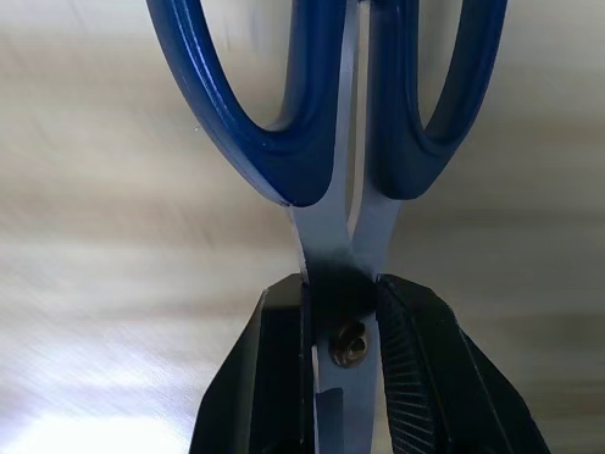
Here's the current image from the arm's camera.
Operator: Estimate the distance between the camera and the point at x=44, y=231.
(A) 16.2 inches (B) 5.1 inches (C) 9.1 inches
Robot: (B) 5.1 inches
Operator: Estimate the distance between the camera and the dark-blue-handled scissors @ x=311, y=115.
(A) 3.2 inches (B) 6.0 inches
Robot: (A) 3.2 inches
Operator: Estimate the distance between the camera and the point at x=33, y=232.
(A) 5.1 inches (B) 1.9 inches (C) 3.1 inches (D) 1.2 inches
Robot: (A) 5.1 inches
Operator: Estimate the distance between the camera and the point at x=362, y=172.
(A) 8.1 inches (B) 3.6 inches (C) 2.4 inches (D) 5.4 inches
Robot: (B) 3.6 inches
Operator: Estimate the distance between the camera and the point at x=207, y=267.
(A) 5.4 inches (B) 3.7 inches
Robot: (A) 5.4 inches
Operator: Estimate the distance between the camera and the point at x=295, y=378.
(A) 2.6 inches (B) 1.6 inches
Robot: (A) 2.6 inches
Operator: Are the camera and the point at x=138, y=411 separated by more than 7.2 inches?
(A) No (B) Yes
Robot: (A) No
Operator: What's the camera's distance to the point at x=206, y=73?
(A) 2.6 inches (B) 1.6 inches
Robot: (A) 2.6 inches
